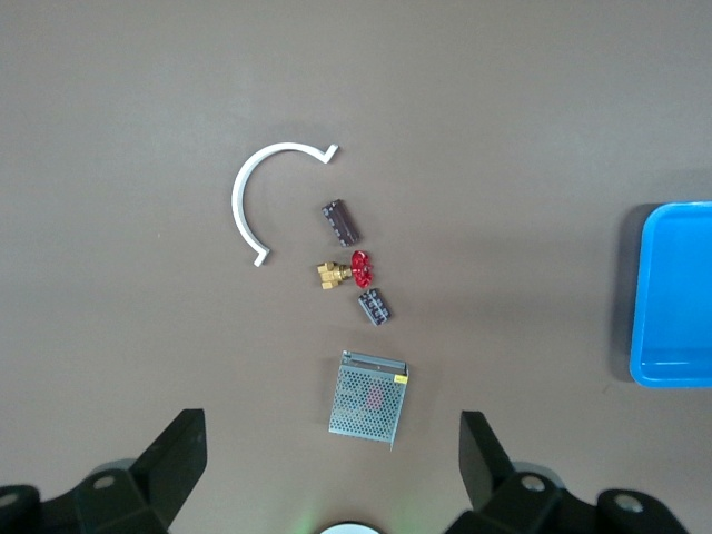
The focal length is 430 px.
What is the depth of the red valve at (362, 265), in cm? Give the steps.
Actual size ≈ 5.0 cm
Opposite edges: (362, 250), (362, 287)
Size in the image = 287 - 250 = 37 px
Depth = focal length · actual size / size in the image = 430 · 5.0 / 37 = 58.1 cm
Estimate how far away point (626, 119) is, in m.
0.573
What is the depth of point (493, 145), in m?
0.586
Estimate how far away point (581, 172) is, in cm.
58.9
